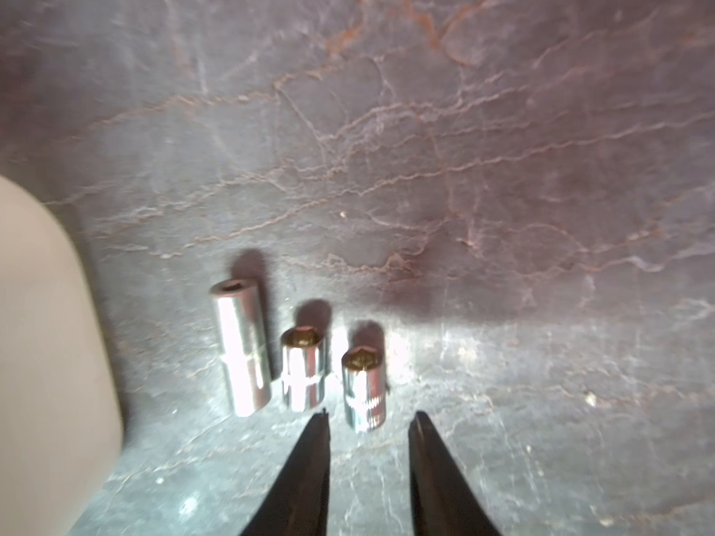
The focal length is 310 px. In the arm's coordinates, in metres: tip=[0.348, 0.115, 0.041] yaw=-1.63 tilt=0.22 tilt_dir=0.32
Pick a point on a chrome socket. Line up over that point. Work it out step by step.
Chrome socket: at (235, 294)
Where the gripper would land: (371, 392)
Gap right in the image ≈ -0.047 m
Gap up in the image ≈ 0.034 m
Image right, in the arm's axes = (cos(yaw), sin(yaw)) = (cos(-1.63), sin(-1.63)) = (-0.059, -0.998)
Image up, in the arm's axes = (-sin(yaw), cos(yaw)) = (0.998, -0.059)
Move = gap right * image right + gap up * image up = -0.047 * (-0.059, -0.998) + 0.034 * (0.998, -0.059) = (0.037, 0.045) m
Goal = tip + move = (0.348, 0.115) + (0.037, 0.045) = (0.385, 0.160) m
Length of the move = sqrt(0.037^2 + 0.045^2) = 0.058 m
Already lined up (within 0.02 m)? 0.058 >= 0.02, so no
